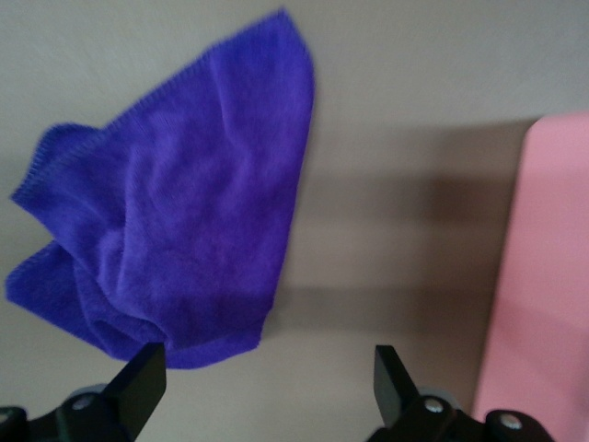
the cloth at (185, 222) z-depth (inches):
8.2
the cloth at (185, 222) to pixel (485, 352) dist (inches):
9.0
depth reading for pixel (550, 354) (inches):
7.4
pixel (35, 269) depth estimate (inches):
9.1
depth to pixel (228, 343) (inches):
9.1
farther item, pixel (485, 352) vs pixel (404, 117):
pixel (485, 352)
